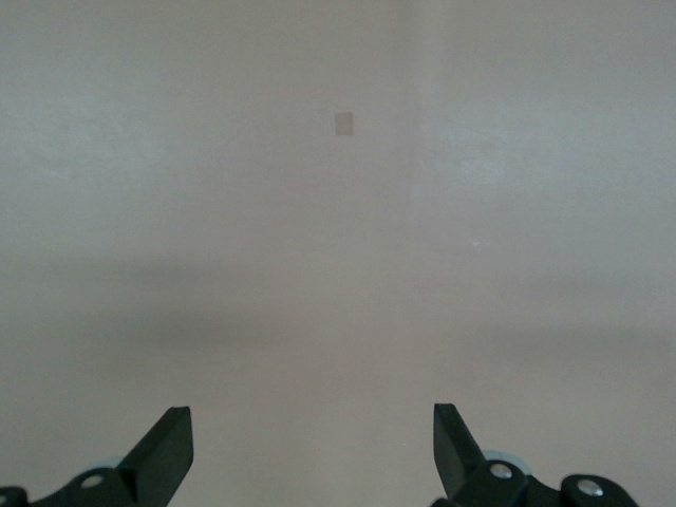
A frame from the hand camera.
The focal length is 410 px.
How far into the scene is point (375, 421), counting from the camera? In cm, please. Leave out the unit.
61
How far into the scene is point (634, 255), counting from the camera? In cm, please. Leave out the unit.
59
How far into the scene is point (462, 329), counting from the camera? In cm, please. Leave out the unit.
59
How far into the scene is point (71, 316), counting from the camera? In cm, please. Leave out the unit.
57
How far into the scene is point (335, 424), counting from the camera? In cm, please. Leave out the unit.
61
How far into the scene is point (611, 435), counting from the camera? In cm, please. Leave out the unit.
63
